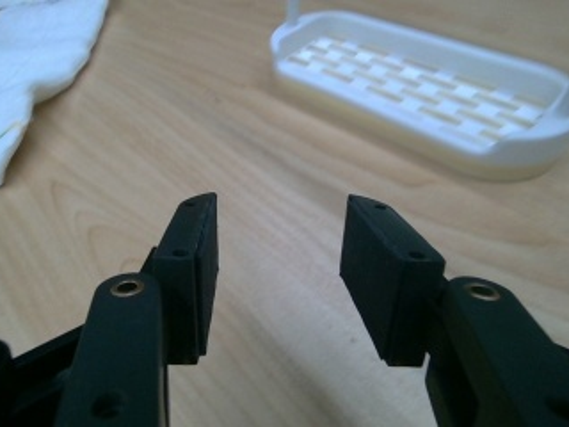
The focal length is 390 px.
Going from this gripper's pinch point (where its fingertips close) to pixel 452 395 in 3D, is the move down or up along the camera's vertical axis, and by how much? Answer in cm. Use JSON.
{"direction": "down", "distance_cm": 2.4}

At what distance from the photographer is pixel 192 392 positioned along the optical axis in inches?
5.16

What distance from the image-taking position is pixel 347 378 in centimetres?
13.3

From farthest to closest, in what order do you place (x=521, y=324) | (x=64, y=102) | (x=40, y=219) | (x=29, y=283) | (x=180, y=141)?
(x=64, y=102) > (x=180, y=141) > (x=40, y=219) > (x=29, y=283) > (x=521, y=324)

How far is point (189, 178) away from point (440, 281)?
150 millimetres

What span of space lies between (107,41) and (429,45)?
249 mm

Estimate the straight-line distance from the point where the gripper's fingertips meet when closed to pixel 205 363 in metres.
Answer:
0.060

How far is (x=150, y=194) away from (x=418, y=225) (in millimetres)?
129

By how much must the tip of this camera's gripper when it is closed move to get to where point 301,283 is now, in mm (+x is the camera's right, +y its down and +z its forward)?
(8, 22, 44)

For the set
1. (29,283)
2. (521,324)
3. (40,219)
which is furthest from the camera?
(40,219)

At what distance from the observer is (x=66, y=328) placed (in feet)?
0.484

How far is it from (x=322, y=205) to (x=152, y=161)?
9.8 centimetres

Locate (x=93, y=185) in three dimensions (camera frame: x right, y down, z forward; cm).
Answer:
(-10.3, -1.5, 20.0)

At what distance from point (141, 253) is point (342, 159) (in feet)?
0.358

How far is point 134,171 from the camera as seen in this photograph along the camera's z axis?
0.205 metres

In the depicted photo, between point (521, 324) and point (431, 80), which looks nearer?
point (521, 324)

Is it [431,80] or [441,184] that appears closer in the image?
[441,184]

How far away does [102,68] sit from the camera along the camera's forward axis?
0.281 metres

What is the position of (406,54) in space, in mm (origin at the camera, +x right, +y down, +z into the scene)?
(72, -95, 236)

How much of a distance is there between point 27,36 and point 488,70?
350 millimetres

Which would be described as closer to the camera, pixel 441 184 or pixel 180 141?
pixel 441 184

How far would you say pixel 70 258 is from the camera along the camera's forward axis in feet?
0.557

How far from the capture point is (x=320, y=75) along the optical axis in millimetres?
225

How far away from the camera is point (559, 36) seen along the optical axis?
0.265 m

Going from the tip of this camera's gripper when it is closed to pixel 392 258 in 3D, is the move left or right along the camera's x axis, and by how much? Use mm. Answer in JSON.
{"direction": "right", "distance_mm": 22}

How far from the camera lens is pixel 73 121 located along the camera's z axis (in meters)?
0.238

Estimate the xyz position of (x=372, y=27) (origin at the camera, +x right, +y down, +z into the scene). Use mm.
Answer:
(54, -116, 245)
